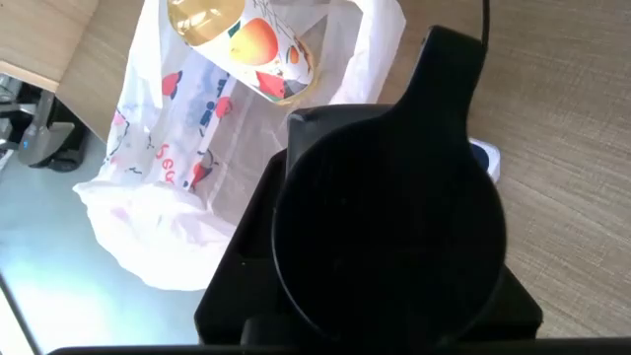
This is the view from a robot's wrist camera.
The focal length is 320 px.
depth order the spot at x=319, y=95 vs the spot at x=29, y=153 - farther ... The spot at x=29, y=153.
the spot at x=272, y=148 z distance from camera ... 35.1 centimeters.
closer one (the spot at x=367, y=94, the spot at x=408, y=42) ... The spot at x=367, y=94.
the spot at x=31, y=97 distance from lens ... 149.7 centimeters.
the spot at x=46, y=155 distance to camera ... 152.9 centimeters.
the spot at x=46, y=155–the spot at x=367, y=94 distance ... 185.0 centimeters.
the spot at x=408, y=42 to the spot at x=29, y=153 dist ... 190.3 centimeters.
